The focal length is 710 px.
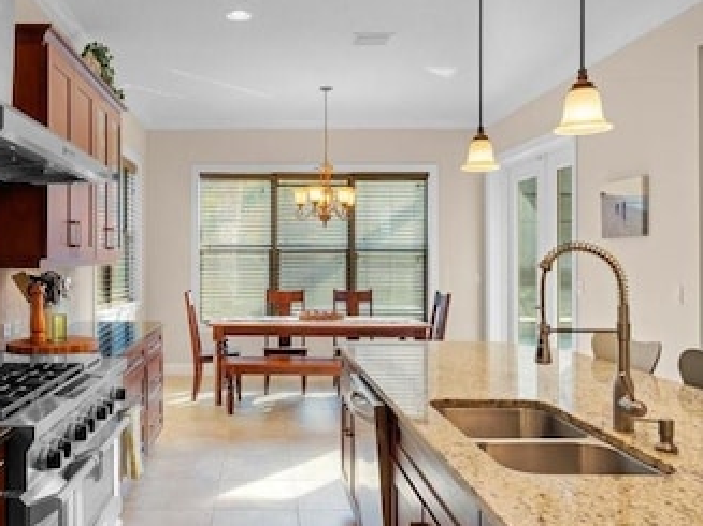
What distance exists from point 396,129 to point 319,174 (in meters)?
0.99

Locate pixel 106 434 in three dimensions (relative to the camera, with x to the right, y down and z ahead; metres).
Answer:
(-0.96, 0.67, 2.71)

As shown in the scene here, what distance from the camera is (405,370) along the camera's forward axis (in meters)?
2.99

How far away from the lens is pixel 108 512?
115 inches

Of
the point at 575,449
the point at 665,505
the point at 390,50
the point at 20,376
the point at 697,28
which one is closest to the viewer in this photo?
the point at 665,505

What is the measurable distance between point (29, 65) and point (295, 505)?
2623 mm

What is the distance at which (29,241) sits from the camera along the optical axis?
313cm

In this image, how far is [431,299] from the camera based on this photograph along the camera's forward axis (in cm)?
803

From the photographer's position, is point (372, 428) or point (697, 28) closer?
point (372, 428)

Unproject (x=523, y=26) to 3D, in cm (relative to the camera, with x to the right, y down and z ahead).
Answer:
(107, -151, 469)

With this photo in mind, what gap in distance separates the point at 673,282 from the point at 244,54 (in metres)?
3.13

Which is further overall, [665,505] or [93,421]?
[93,421]

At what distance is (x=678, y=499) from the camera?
1.50m

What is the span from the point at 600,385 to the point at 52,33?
262 centimetres

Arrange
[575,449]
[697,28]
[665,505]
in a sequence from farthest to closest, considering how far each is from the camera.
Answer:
1. [697,28]
2. [575,449]
3. [665,505]

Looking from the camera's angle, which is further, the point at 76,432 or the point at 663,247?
the point at 663,247

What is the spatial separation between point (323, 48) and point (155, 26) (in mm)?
1220

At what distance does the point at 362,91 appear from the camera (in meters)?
6.39

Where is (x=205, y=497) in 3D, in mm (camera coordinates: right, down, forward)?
(-830, 1311, 3979)

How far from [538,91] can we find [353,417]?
13.6 ft

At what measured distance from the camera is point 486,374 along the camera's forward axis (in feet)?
9.60

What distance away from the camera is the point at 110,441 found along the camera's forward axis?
2821 mm

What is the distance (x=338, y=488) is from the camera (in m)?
4.24
